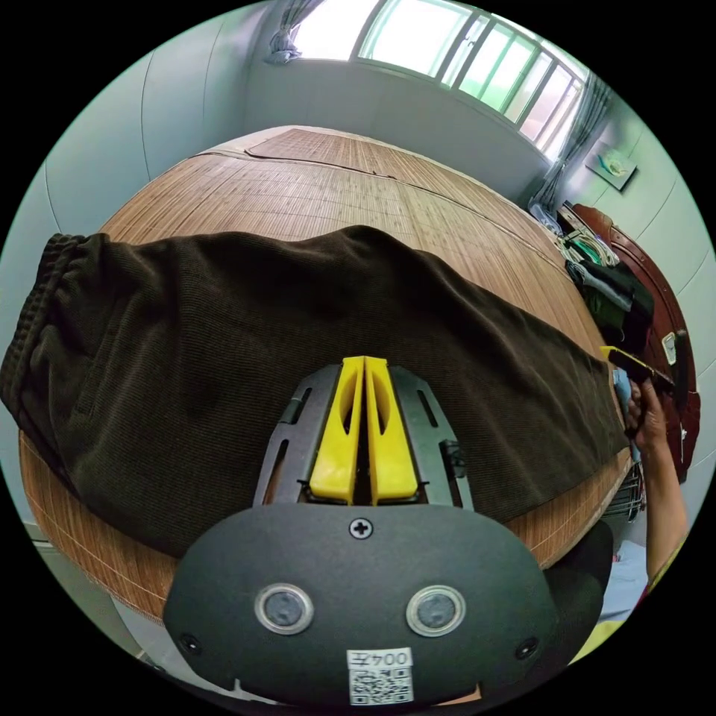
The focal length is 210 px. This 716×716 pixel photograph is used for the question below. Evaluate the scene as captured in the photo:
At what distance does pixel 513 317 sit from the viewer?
0.25 m

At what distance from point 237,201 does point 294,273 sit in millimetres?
246

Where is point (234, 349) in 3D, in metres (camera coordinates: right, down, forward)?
(-0.091, -0.011, 0.138)

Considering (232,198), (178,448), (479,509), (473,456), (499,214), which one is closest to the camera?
(178,448)

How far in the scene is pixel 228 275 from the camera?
0.15 metres

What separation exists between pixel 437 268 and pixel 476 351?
10.0cm

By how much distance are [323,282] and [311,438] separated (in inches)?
5.56

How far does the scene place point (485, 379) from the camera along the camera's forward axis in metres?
0.20

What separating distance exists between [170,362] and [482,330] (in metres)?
0.29

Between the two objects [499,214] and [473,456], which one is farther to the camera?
[499,214]

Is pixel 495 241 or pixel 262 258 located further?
pixel 495 241

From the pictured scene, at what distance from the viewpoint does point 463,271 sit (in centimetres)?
29.7

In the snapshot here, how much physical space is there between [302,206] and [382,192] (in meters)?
0.20

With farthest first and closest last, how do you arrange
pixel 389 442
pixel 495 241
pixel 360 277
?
pixel 495 241, pixel 360 277, pixel 389 442

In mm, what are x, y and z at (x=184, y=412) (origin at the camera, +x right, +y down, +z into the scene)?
(-122, 33, 114)

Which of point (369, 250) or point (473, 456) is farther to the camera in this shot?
point (369, 250)

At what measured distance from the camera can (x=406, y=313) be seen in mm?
194

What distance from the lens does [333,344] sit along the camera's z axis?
164 mm

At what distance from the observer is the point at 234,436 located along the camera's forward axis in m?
0.12

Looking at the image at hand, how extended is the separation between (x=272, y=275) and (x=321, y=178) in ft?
1.17

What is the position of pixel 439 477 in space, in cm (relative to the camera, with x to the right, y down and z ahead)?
(2.8, 3.9, 6.4)

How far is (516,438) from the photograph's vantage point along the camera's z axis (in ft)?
0.58

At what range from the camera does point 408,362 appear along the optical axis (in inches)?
6.93
